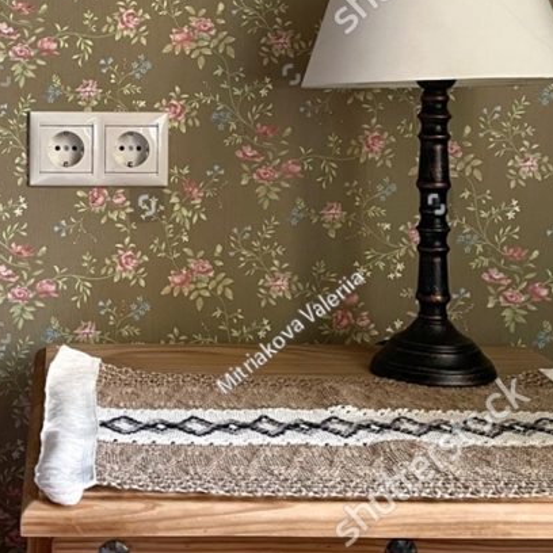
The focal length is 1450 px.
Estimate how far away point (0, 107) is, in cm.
167.6
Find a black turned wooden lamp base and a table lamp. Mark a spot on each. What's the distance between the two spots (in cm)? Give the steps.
Black turned wooden lamp base: at (433, 292), depth ≈ 151.4 cm
Table lamp: at (435, 48), depth ≈ 139.5 cm
Offset across the image ≈ 24.0 cm
Depth offset = 151.4 − 139.5 = 11.9 cm
Distance = √(offset across the image² + depth offset²) = √(24.0² + 11.9²) = 26.8 cm
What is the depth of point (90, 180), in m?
1.681
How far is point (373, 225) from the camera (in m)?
1.715
